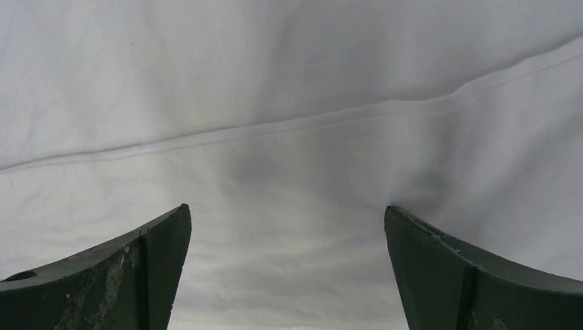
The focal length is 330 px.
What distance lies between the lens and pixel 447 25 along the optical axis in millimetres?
118

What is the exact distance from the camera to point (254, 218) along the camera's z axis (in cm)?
17.5

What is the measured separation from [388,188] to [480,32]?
70 mm

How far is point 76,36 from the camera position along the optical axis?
173mm

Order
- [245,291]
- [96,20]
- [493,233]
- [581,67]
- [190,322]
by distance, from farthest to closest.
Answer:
[190,322] > [245,291] > [96,20] > [493,233] > [581,67]

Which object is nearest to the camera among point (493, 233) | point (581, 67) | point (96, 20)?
point (581, 67)

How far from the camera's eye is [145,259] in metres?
0.102

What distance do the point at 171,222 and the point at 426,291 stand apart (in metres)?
0.094

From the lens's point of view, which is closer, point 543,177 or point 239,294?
point 543,177

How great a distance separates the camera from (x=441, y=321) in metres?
0.093

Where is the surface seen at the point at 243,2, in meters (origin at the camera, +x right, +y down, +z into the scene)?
(-0.020, -0.069, 0.139)

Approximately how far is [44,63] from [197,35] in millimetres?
104

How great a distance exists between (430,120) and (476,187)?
0.034m

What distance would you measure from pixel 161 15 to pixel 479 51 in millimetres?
138

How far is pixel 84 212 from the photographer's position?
0.719 ft

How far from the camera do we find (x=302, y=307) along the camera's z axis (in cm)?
18.5

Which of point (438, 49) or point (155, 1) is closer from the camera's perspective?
point (438, 49)

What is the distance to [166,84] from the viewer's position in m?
0.165

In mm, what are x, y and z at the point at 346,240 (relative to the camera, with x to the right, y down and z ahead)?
(28, 38, 162)

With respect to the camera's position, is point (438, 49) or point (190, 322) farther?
point (190, 322)

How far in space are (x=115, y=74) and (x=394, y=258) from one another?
0.546 feet

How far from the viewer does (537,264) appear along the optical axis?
0.444ft

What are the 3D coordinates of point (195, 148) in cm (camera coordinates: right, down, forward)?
(-5.1, -0.8, 17.3)
